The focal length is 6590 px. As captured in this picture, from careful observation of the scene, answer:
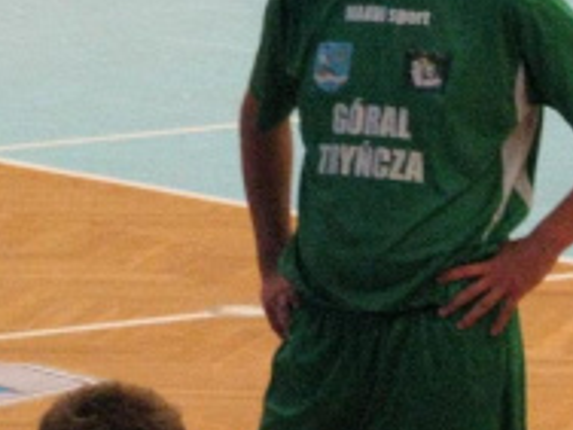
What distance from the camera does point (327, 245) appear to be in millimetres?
11173

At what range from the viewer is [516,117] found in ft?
36.9

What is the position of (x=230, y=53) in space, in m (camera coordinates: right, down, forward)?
(-0.23, -0.64, 26.31)

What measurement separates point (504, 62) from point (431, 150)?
0.68 feet

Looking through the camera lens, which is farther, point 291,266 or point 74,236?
point 74,236

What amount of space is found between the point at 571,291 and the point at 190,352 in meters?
1.64

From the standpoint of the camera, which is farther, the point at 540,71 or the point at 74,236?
the point at 74,236

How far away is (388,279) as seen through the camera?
11096 millimetres

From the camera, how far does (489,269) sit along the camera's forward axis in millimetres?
11106

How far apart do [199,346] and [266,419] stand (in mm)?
6955

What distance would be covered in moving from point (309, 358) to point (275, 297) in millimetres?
369

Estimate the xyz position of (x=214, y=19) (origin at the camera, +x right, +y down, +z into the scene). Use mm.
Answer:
(-299, -815, 27543)

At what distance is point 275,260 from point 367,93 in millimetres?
783

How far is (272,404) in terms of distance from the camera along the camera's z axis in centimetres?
1136

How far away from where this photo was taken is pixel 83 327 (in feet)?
61.4

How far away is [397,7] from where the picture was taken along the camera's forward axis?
1123 cm

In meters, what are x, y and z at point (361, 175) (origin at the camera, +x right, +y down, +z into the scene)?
(0.13, -0.07, 11.20)

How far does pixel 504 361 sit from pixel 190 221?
9926mm

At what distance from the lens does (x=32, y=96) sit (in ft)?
82.1

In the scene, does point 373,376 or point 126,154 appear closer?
point 373,376

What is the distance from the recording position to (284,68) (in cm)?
1162
